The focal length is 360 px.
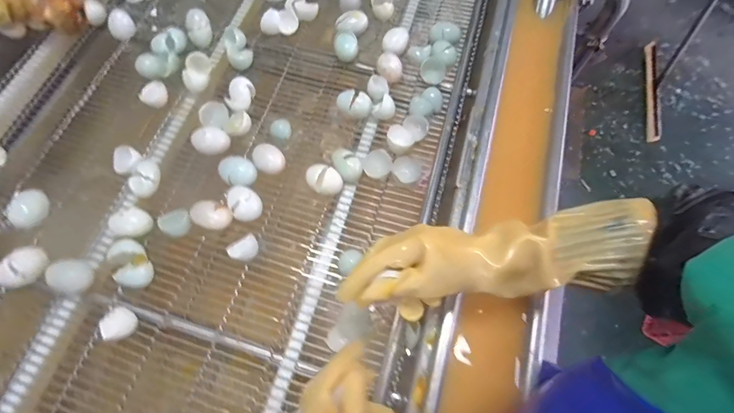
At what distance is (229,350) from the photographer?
502 millimetres

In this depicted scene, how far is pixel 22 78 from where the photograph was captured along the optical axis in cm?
67.3

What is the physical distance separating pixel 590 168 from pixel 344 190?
1518mm

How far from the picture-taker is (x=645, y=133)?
178.5 centimetres

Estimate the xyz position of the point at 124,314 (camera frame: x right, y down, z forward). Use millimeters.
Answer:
(-341, 153, 505)

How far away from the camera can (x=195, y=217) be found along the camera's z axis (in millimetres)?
544

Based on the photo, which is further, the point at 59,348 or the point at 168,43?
the point at 168,43

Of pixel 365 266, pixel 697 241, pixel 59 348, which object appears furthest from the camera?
pixel 59 348

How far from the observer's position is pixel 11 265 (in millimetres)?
499

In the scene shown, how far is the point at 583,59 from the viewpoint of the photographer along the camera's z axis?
0.78m

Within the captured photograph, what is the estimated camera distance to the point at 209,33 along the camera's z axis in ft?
2.24

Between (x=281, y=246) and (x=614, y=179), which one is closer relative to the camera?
(x=281, y=246)

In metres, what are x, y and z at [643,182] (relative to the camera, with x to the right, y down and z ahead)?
(1.261, -0.109, 1.636)

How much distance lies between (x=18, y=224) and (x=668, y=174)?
2199mm

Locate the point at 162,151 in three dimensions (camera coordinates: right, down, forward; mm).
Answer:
(-352, -94, 617)

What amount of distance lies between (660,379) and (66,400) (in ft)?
2.16

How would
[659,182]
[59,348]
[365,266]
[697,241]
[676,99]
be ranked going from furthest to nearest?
[676,99], [659,182], [59,348], [365,266], [697,241]

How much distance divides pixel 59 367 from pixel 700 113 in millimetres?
2570

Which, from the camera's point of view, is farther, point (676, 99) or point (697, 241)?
point (676, 99)

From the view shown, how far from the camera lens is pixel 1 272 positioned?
0.50 metres

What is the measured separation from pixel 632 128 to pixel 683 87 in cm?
43.8

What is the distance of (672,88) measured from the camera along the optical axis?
1888mm

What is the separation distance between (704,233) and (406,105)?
46.8 centimetres
